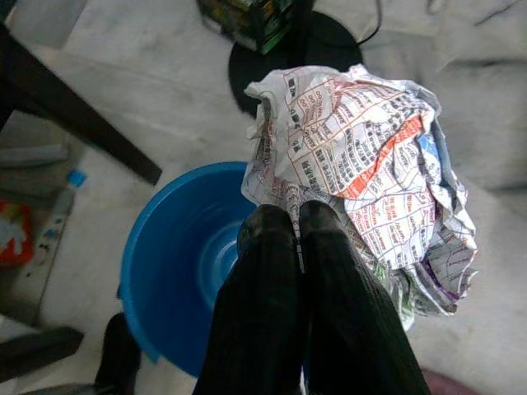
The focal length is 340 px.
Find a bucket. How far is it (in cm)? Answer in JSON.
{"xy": [178, 255], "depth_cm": 53.0}
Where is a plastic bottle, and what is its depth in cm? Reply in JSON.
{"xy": [56, 215], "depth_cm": 68.0}
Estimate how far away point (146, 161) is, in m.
0.62
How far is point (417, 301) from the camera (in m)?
0.14
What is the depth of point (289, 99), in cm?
12.5
